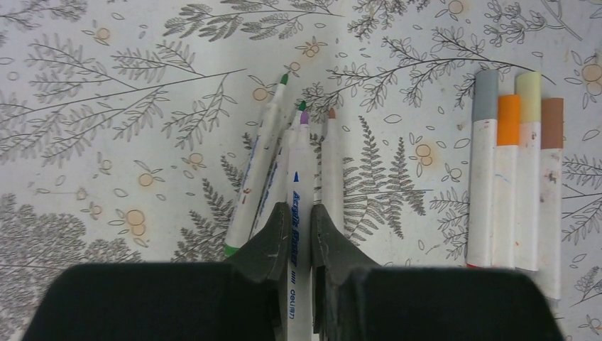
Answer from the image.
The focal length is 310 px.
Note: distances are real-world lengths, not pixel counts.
How far does the spot at 444,312 sit from the spot at 196,310? Answer in a sentence.

Measured point to point, the spot at 196,310 and the spot at 444,312 are 2.7cm apart.

What is the depth value of the spot at 192,233? Answer in a sentence.

The distance from the camera to the spot at 192,233 is 18.7cm.

Say which is more distant from the camera: the spot at 196,310 or the spot at 62,262. Answer in a sentence.

Depth comparison of the spot at 196,310 and the spot at 62,262: the farther is the spot at 62,262.

